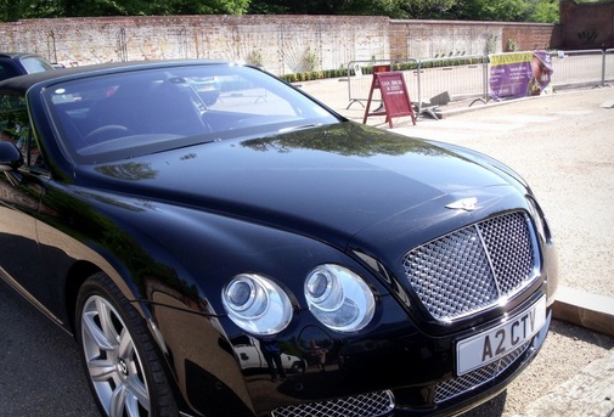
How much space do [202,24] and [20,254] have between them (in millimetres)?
29084

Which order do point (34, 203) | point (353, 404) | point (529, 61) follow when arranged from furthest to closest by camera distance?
point (529, 61) > point (34, 203) > point (353, 404)

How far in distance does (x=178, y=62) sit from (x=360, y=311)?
2.48m

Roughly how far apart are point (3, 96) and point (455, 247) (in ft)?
10.3

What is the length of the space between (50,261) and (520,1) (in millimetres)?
72597

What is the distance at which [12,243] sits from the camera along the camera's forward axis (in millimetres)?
3498

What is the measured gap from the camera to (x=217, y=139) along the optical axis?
11.0 ft

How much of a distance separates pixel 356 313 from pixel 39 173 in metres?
1.93

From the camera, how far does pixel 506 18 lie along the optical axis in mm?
67638

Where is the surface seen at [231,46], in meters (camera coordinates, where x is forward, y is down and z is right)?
(32.10, -8.37, -3.91)

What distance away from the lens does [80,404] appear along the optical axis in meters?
3.02

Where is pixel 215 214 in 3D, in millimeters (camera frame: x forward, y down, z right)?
(2413, 24, -357)

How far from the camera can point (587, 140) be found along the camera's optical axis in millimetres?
9786

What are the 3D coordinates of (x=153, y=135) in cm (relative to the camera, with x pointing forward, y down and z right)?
(331, -39, -82)

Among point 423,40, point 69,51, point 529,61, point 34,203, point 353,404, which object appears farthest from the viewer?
point 423,40

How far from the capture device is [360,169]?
2780 millimetres

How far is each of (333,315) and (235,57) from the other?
3120 cm

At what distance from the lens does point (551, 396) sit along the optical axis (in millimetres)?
2459

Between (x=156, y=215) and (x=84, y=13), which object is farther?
(x=84, y=13)

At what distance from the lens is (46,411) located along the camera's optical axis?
2957 millimetres

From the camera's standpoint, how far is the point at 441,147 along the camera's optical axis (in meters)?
3.41

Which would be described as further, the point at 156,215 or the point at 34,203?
the point at 34,203

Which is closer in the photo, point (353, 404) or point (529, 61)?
point (353, 404)
